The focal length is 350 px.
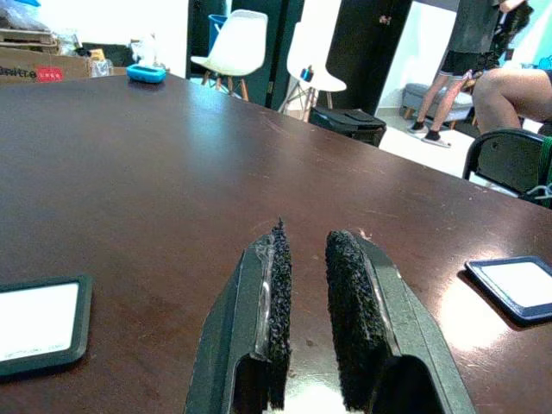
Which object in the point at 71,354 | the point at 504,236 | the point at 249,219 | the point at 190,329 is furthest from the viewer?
the point at 504,236

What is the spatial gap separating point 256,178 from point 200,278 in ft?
0.624

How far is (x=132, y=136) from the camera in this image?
0.472 metres

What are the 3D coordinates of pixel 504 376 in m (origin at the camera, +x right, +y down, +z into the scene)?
(0.152, 0.116, 0.231)

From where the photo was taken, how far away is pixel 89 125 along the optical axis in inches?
18.94

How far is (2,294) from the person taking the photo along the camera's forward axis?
0.216m

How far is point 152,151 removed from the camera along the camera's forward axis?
17.41 inches

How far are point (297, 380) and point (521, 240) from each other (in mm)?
350

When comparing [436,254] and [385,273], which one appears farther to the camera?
[436,254]

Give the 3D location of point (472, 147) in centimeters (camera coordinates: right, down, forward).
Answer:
(48.0, -13.5, 84.9)

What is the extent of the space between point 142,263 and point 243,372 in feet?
0.733

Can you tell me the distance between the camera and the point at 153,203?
1.122ft

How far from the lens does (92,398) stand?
0.175 metres

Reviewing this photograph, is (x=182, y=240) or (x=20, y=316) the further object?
(x=182, y=240)

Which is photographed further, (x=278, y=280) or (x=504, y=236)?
(x=504, y=236)

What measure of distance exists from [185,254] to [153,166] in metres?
0.165

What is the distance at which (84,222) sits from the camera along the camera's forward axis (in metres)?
0.298

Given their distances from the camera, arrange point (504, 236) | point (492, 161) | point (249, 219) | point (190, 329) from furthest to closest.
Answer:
point (492, 161), point (504, 236), point (249, 219), point (190, 329)

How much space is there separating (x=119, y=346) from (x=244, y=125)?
44.8cm

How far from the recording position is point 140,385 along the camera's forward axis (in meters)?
0.185

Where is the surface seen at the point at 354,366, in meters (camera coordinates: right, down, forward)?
(0.017, 0.035, 0.074)

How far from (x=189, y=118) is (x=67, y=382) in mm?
458

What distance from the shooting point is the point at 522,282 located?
1.063ft
